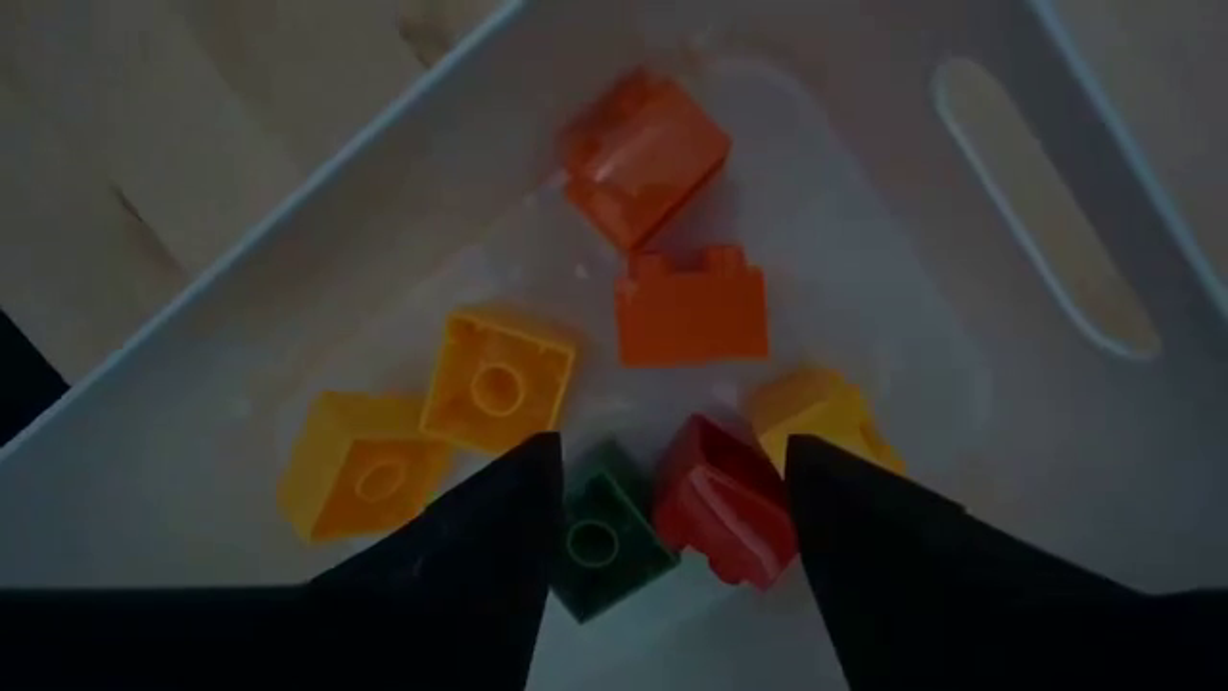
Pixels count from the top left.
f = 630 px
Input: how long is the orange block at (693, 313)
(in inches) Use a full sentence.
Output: Physically, the orange block at (693, 313) is about 1.3 inches in length.
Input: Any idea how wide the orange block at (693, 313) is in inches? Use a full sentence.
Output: The real width of the orange block at (693, 313) is roughly 0.8 inches.
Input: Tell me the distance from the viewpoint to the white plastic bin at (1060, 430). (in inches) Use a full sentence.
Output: The white plastic bin at (1060, 430) has a depth from the camera of 6.4 inches.
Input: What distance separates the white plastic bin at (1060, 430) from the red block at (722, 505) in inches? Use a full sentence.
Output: Going straight from the white plastic bin at (1060, 430) to the red block at (722, 505) covers 3.8 inches.
